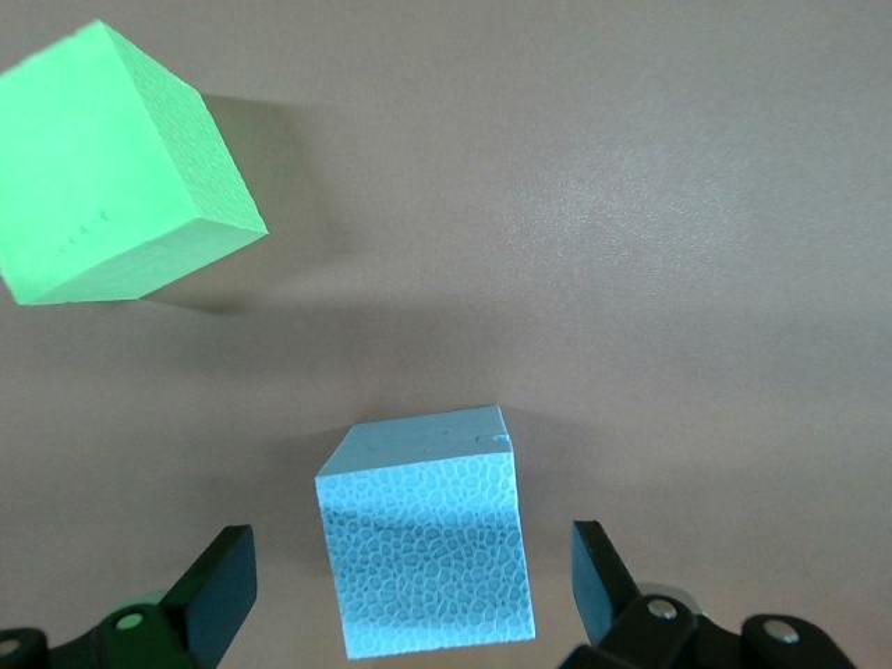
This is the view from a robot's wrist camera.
Suppose the green block @ (126, 195) slid a tiny bit right within the picture. Would its on-screen distance from the blue block @ (416, 494) grow?
[a] yes
[b] no
b
Without any mirroring error, which side of the gripper does the green block @ (126, 195) show up on in the camera image, right or left?
[a] left
[b] right
a
In top-left-origin pixel coordinates, is the y of the green block @ (126, 195) minus the y of the blue block @ (416, 494) positive or negative?
[a] negative
[b] positive
a
